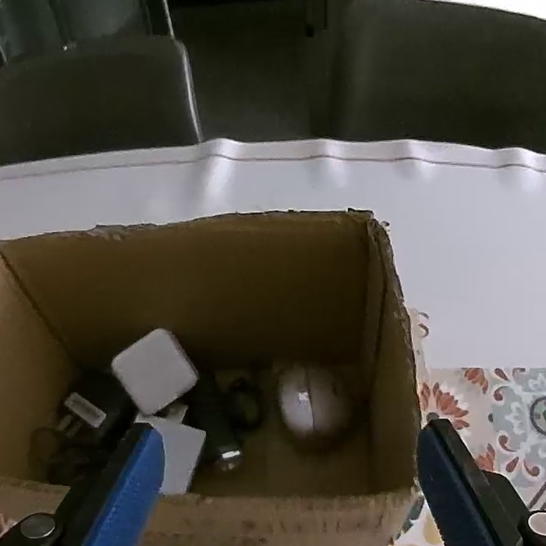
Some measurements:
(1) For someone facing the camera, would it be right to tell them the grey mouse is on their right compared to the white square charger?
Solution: No
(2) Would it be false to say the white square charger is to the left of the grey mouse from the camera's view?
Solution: No
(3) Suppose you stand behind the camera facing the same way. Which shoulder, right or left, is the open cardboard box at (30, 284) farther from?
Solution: Right
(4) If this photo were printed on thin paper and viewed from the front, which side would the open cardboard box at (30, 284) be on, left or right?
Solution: Left
